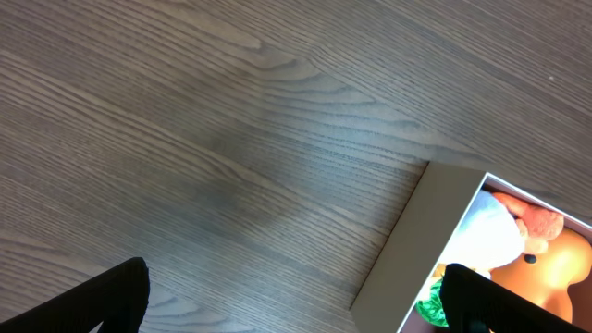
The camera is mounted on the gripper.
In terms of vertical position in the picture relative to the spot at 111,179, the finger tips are further down.
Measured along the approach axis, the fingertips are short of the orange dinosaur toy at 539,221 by 0.139m.
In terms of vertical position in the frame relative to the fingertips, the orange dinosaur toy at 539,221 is further up.
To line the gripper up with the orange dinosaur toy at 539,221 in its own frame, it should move 0.209m right and 0.081m down.
